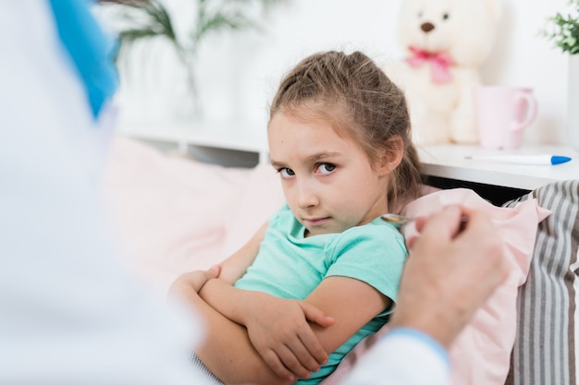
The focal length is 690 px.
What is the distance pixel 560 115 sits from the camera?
4.63 ft

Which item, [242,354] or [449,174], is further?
[449,174]

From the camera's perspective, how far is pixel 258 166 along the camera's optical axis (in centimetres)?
140

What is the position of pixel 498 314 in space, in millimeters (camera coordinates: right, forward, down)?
(266, 870, 155)

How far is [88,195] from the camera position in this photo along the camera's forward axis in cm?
41

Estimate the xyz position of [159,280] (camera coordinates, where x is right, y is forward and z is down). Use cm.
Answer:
(-23, 121, 15)

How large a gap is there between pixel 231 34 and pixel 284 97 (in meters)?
1.30

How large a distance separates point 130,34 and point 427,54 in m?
1.14

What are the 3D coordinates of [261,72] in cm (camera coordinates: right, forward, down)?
(-9, 216, -38)

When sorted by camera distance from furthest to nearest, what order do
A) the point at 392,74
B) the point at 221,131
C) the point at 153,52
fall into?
1. the point at 153,52
2. the point at 221,131
3. the point at 392,74

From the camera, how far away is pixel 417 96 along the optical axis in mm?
1366

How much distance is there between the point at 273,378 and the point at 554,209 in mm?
434

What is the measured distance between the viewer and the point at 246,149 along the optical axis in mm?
1579

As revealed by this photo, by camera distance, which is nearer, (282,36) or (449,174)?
(449,174)

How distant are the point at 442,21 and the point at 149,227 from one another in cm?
76

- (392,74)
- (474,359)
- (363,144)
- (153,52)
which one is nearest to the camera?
(474,359)

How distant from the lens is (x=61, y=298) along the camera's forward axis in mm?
399

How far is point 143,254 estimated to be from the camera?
1412 millimetres

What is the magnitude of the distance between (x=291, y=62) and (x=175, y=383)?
121 centimetres

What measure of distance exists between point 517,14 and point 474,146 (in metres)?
0.35

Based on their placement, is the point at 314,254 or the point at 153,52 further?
the point at 153,52

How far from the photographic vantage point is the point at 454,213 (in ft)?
1.97

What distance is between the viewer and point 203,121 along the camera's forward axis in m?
2.24
